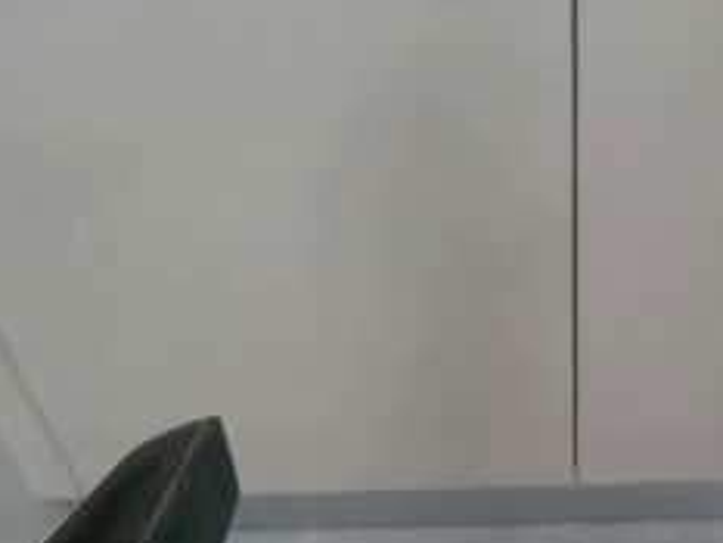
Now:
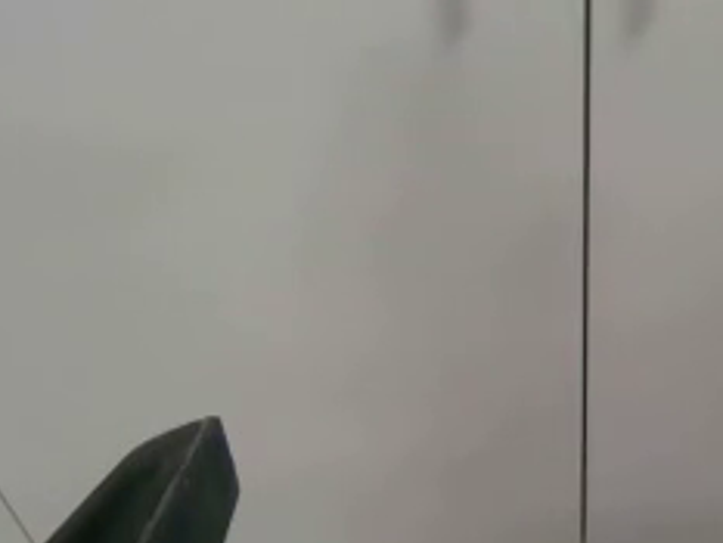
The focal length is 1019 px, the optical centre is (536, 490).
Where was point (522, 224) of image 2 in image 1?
[516, 148]
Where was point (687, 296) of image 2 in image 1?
[664, 217]
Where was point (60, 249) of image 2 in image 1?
[103, 172]
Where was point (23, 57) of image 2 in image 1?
out of view
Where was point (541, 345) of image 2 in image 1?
[533, 265]
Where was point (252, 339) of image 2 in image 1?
[273, 260]
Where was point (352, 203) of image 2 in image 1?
[364, 128]
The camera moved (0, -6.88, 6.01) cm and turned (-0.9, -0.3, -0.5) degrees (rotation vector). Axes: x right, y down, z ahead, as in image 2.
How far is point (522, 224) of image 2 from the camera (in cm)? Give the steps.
In image 1: (516, 148)
Lens distortion: small
With the camera's turn undone = (516, 148) rotated by (0.9, 0.3, 0.5) degrees = (524, 130)
Disparity in y = 130 − 224 = -94 px
Pixels from centre = 130 − 490 = -360 px
Depth = (focal length × move down − pixels from centre × move ahead) / disparity = (1019 × (-6.88) − (-360) × 6.01) / (-94) = (-7010.72 − (-2163.6)) / (-94) = -4847.12 / (-94) = 51.6 cm
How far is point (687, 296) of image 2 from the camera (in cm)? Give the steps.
In image 1: (664, 217)
Lens distortion: small
With the camera's turn undone = (664, 217) rotated by (0.9, 0.3, 0.5) degrees = (672, 201)
Disparity in y = 201 − 296 = -95 px
Pixels from centre = 201 − 490 = -289 px
Depth = (focal length × move down − pixels from centre × move ahead) / disparity = (1019 × (-6.88) − (-289) × 6.01) / (-95) = (-7010.72 − (-1736.89)) / (-95) = -5273.83 / (-95) = 55.5 cm
